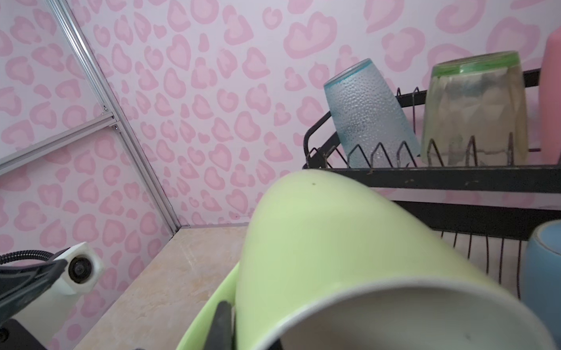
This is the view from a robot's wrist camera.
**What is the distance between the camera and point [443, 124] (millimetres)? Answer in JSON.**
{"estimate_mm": 279}

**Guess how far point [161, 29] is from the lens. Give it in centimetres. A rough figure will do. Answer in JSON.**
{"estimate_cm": 59}

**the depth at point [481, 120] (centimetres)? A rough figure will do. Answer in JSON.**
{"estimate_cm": 26}

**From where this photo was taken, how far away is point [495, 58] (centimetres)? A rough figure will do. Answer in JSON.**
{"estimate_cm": 25}

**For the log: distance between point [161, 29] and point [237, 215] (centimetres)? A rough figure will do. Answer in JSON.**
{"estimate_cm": 50}

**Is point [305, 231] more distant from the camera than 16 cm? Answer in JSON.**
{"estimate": false}

